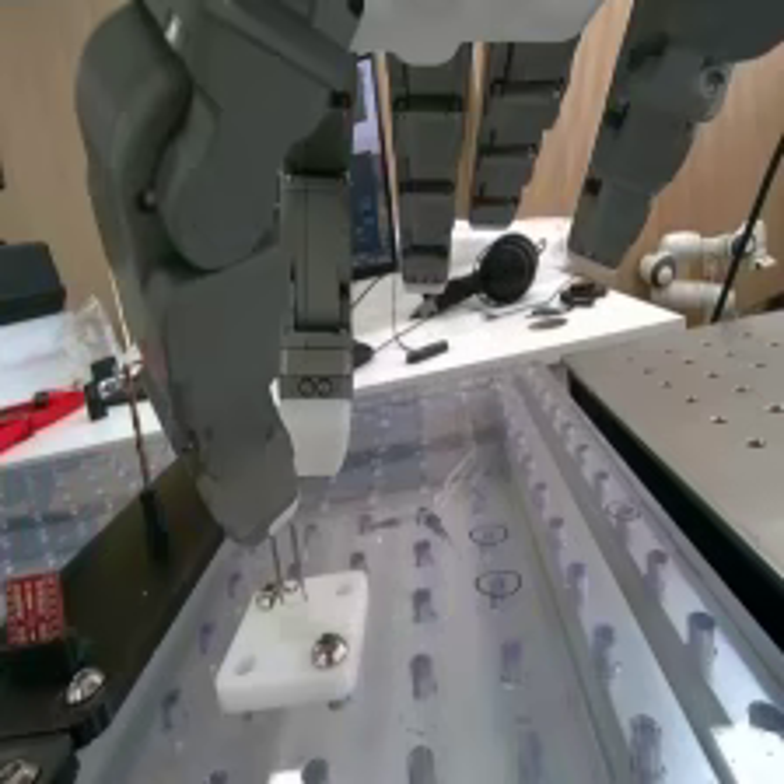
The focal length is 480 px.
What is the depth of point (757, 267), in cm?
226.2
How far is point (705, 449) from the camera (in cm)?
20.0
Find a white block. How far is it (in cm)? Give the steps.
Position in the image: (267, 663)
Opposite edges: (229, 650), (361, 633)
Size in pixels = √((361 − 229)² + (650 − 633)²) = 133 px
True size ≈ 3.9 cm
Distance from the camera = focal length × true size / size in pixels = 480 × 3.9 / 133 = 14.1 cm
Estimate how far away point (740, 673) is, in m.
0.111
